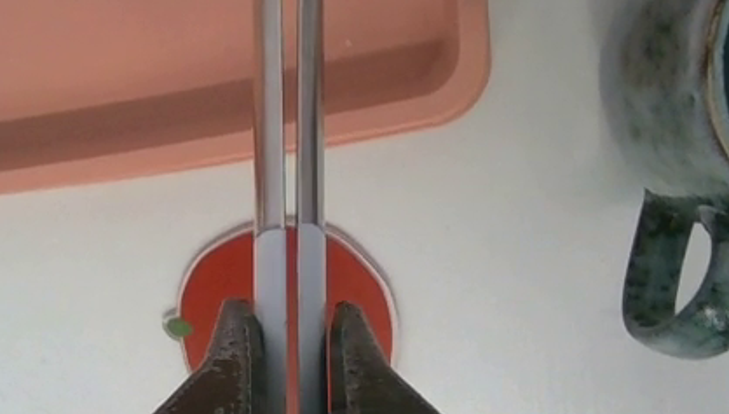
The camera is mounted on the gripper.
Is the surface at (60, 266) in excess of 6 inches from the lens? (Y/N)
Y
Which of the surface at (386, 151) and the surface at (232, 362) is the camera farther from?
surface at (386, 151)
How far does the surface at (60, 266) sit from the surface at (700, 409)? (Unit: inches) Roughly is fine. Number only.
9
